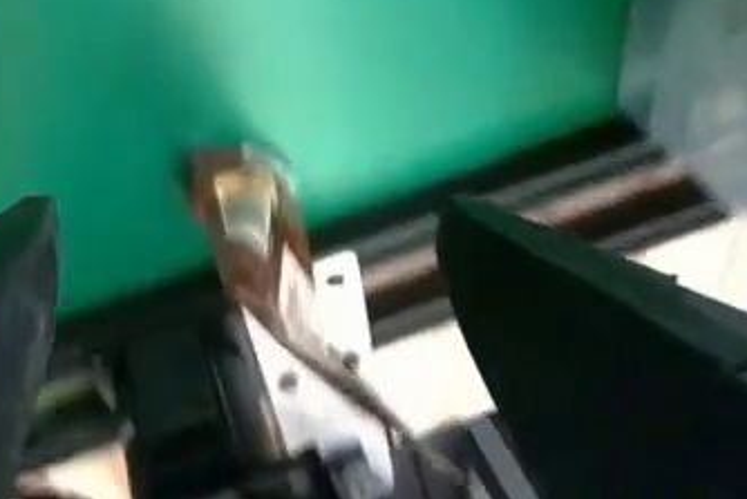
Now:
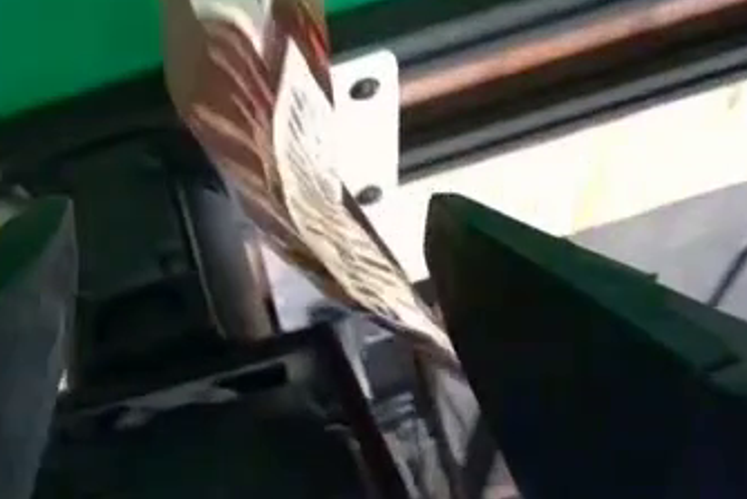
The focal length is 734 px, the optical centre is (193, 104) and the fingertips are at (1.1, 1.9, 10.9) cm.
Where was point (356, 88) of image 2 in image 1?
[330, 279]
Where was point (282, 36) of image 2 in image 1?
[279, 244]
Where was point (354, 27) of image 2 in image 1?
[325, 238]
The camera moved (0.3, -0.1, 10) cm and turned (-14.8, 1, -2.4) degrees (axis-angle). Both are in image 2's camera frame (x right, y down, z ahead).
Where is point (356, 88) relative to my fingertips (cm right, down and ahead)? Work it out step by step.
In image 1: (330, 279)
Lens distortion: small
With the camera's turn undone = (330, 279) rotated by (14.8, -1, 2.4) degrees = (310, 91)
Shift in x = 310 − 356 = -46 px
Pixels from centre = 310 − 193 = 117 px
Depth = (focal length × move right − pixels from centre × move ahead) ÷ shift = (734 × 0.3 − 117 × 10) ÷ (-46) = (220.2 − 1170) ÷ (-46) = -949.8 ÷ (-46) = 20.6 cm
Right of the camera = (x − centre x) × depth ÷ focal length = (356 − 193) × 20.6 ÷ 734 = 4.6 cm
Down from the camera = (y − centre y) × depth ÷ focal length = (88 − 104) × 20.6 ÷ 734 = -0.4 cm
From the fingertips = (right, down, depth) − fingertips = (4.6, -0.4, 20.6) − (1.1, 1.9, 10.9) = (3.5, -2.3, 9.7) cm
Between the fingers? no
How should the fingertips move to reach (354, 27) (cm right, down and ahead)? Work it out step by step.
In image 1: (325, 238)
Lens distortion: small
With the camera's turn undone = (325, 238) rotated by (14.8, -1, 2.4) degrees = (308, 52)
Shift in x = 308 − 354 = -46 px
Pixels from centre = 308 − 193 = 115 px
Depth = (focal length × move right − pixels from centre × move ahead) ÷ shift = (734 × 0.3 − 115 × 10) ÷ (-46) = (220.2 − 1150) ÷ (-46) = -929.8 ÷ (-46) = 20.2 cm
Right of the camera = (x − centre x) × depth ÷ focal length = (354 − 193) × 20.2 ÷ 734 = 4.4 cm
Down from the camera = (y − centre y) × depth ÷ focal length = (27 − 104) × 20.2 ÷ 734 = -2.1 cm
From the fingertips = (right, down, depth) − fingertips = (4.4, -2.1, 20.2) − (1.1, 1.9, 10.9) = (3.3, -4.0, 9.3) cm
Between the fingers? no
